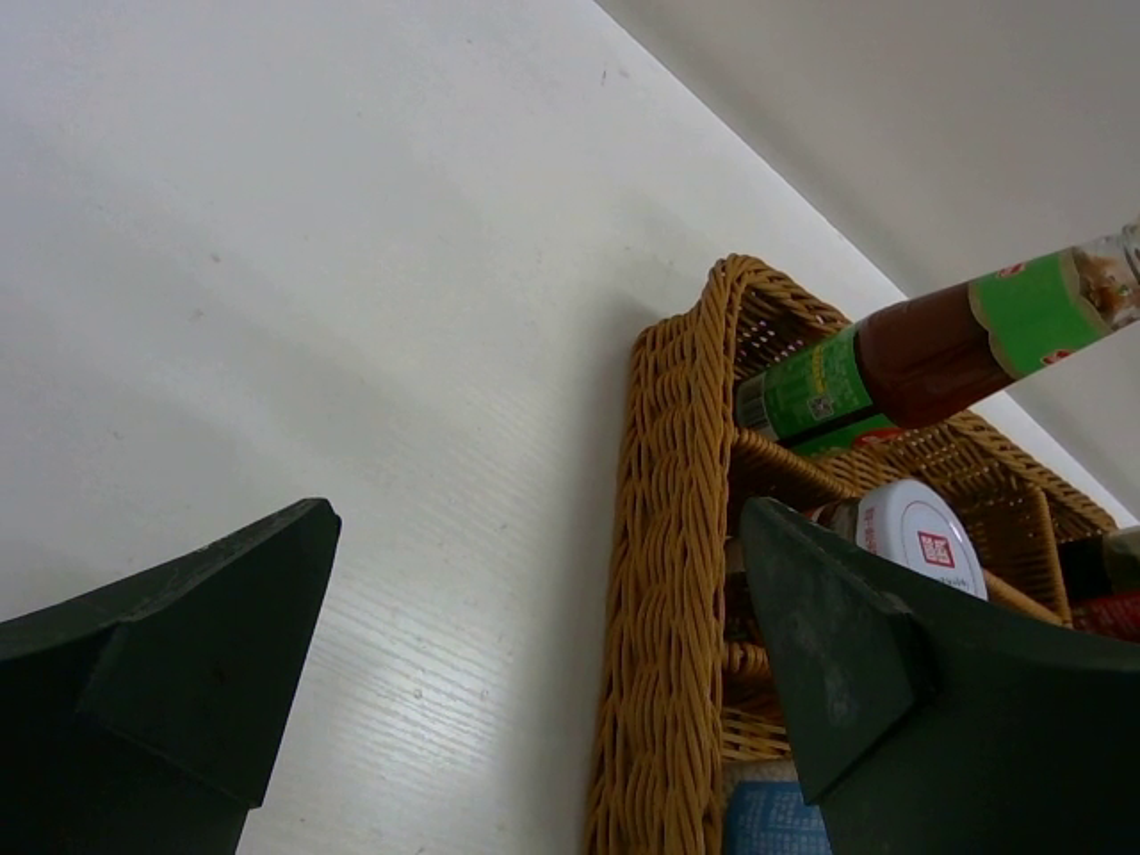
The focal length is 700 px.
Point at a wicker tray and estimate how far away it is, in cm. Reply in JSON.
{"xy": [690, 704], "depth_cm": 21.4}
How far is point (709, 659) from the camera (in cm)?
21.8
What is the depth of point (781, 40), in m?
0.47
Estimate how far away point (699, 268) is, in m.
0.41
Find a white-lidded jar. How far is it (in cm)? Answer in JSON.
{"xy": [903, 524], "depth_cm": 23.4}
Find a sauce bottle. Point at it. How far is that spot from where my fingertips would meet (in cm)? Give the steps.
Where the fingertips would meet: at (534, 514), depth: about 14.9 cm
Sauce bottle: at (932, 355), depth: about 26.2 cm
Forward = object depth - fingertip depth = 26.2 - 14.9 = 11.3 cm
Right of the fingertips: about 14.8 cm
Down from the fingertips: about -4.8 cm
Total distance = sqrt(forward^2 + right^2 + down^2) = sqrt(11.3^2 + 14.8^2 + (-4.8)^2) = 19.2 cm
